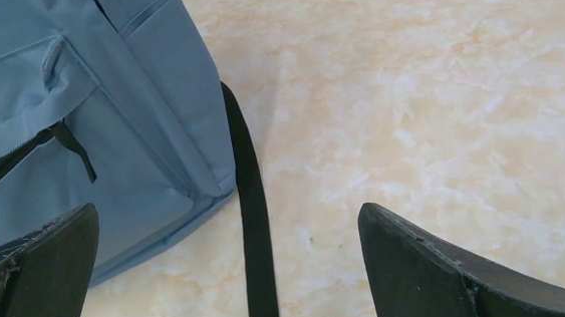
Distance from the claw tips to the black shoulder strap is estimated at two hundred forty-six millimetres.
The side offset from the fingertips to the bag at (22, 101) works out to one hundred fifty-three millimetres to the left.
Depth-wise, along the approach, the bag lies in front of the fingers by one hundred forty-nine millimetres.
